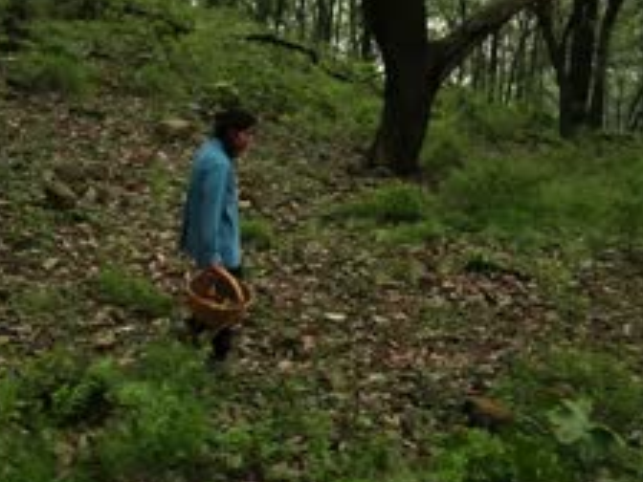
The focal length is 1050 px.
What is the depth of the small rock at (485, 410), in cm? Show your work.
Opposite edges: (463, 407), (513, 418)
True size ≈ 31.4 cm
Size in the image = √((513 - 463)² + (418 - 407)²) = 51 px
Depth = focal length · true size / size in the image = 1050 · 31.4 / 51 = 646.5 cm
